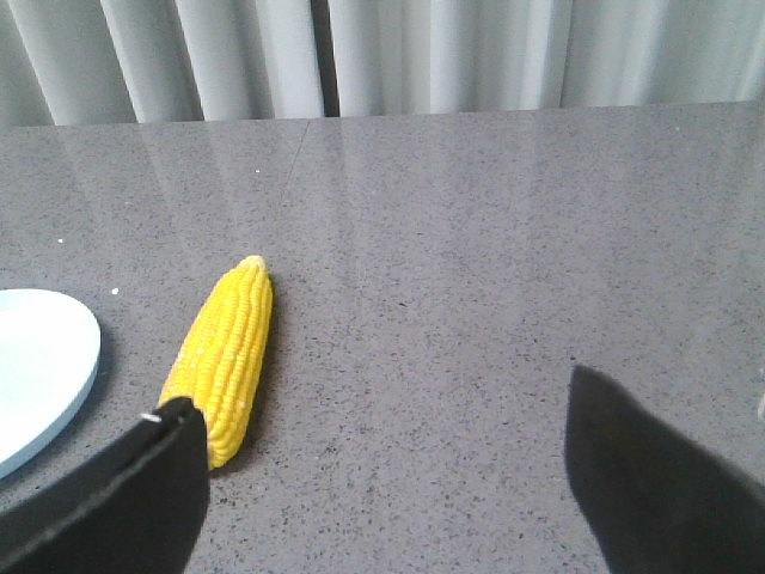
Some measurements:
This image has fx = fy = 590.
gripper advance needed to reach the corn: 0.197 m
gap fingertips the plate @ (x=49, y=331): 0.394 m
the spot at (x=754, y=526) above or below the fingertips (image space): Below
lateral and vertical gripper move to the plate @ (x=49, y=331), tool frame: Left 0.243 m / down 0.119 m
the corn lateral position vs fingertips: Left 0.097 m
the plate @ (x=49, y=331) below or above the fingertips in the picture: Above
